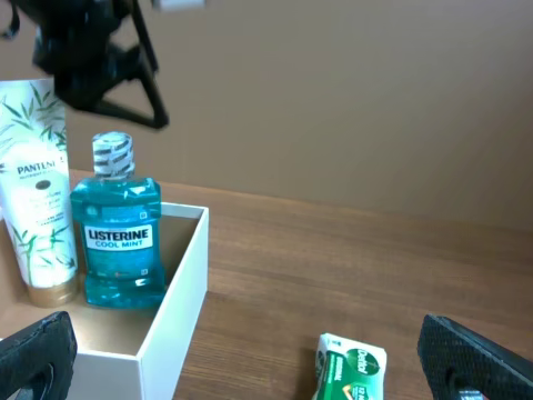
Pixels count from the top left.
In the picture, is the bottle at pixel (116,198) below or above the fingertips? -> above
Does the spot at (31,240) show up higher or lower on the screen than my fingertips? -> higher
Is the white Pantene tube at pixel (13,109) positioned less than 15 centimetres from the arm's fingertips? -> no
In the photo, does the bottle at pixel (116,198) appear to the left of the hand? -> yes
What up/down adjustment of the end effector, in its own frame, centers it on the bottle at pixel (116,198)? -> down by 5.5 centimetres
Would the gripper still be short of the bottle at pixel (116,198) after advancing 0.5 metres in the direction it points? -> no
